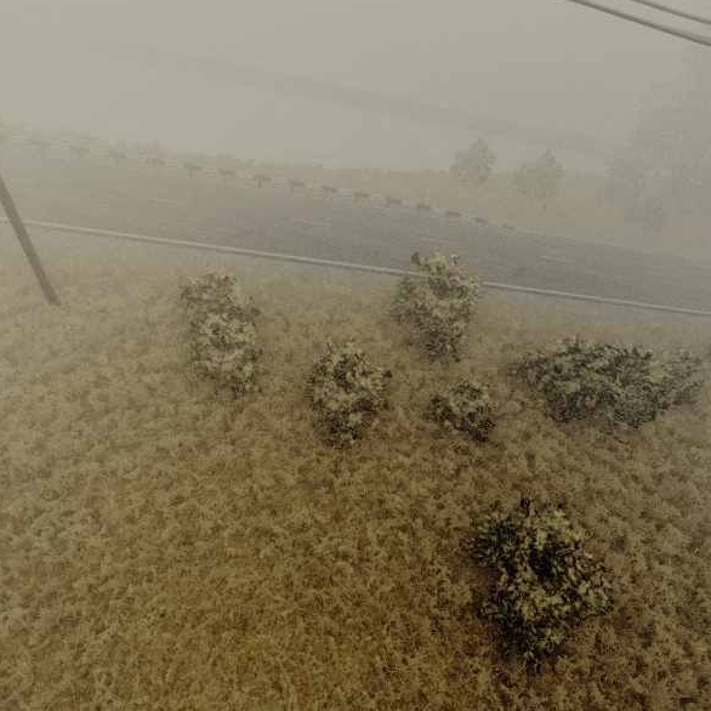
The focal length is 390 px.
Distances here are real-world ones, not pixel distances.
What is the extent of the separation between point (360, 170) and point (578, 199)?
18883 mm

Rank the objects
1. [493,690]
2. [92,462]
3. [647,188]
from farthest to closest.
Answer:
[647,188] → [92,462] → [493,690]

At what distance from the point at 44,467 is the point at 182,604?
16.3 ft

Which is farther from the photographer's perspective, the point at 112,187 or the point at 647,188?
the point at 647,188

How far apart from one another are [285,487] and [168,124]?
32632mm

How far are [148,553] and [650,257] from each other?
105 ft

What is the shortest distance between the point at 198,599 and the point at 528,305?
18.1m

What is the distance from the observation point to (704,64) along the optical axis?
29.3 m

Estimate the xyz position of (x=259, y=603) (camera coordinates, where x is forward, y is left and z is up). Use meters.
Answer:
(8.61, 2.10, -5.38)

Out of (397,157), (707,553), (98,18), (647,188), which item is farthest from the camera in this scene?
(98,18)

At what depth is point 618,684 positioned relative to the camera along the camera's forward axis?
8.99m

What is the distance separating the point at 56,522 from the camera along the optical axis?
29.3 ft

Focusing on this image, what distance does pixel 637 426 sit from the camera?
46.2ft

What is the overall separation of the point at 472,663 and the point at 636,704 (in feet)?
12.2

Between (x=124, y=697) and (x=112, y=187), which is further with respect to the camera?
(x=112, y=187)

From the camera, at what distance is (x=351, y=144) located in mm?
34752

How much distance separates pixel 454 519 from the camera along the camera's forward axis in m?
10.7

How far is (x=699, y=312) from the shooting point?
71.9 ft

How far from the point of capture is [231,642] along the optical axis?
324 inches

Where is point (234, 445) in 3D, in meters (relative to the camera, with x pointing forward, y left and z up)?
(11.36, 3.52, -2.61)

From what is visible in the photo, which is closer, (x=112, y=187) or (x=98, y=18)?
(x=112, y=187)
